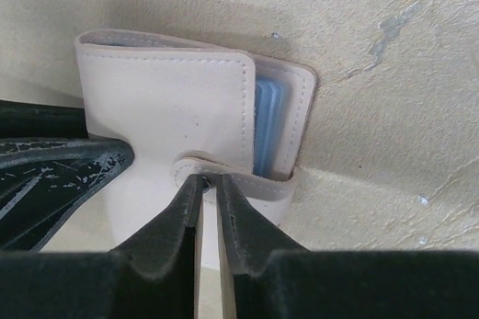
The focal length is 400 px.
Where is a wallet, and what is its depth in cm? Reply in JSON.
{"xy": [169, 87], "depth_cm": 14.0}
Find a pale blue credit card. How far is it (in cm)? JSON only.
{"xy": [269, 88], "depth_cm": 13.9}
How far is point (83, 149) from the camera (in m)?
0.144
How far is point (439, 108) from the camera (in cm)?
12.6
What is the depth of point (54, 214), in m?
0.151
